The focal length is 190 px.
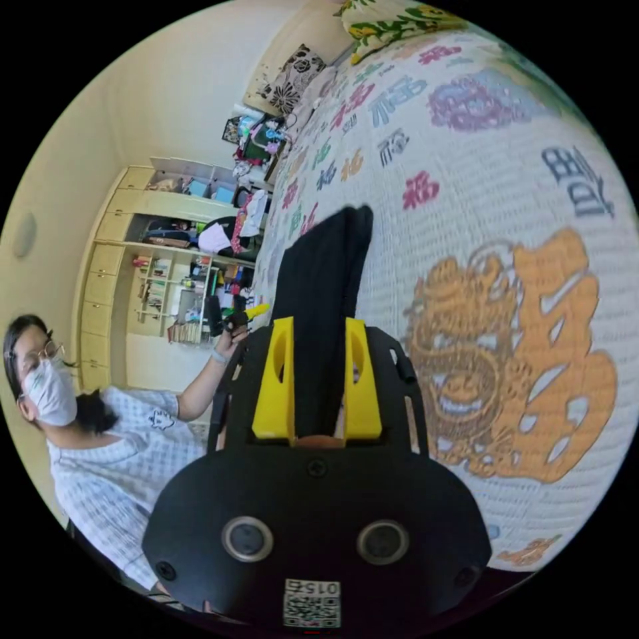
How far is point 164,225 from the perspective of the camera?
1.963 meters

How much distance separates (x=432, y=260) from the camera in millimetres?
145

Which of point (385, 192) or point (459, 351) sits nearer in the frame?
point (459, 351)

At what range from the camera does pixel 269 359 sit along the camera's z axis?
0.280ft

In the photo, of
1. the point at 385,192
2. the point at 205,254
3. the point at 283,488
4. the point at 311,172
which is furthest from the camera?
the point at 205,254

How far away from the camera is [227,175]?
85.17 inches

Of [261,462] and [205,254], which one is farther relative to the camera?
[205,254]

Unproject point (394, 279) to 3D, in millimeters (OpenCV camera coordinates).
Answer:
(78, -47, 186)

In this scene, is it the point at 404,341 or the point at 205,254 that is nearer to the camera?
the point at 404,341

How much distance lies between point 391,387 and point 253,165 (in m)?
2.574

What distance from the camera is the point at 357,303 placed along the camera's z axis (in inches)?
9.27

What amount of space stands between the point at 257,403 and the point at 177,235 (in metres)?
3.105

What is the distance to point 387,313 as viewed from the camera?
190 millimetres

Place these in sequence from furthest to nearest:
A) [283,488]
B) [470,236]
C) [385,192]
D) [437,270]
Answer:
[385,192] > [437,270] > [470,236] > [283,488]

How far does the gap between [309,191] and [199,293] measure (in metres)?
2.606

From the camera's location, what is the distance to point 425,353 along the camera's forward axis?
145mm

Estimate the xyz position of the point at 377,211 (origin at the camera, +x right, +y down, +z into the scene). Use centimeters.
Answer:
(7.5, -14.8, 21.4)

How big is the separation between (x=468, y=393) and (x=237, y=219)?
91.03 inches

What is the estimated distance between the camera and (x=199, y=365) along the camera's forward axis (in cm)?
259.3

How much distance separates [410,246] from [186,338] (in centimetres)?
279.8

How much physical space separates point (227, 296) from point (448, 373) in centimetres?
310.0

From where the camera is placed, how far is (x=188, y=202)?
1.991 m

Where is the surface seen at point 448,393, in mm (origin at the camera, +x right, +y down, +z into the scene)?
(100, 54, 120)
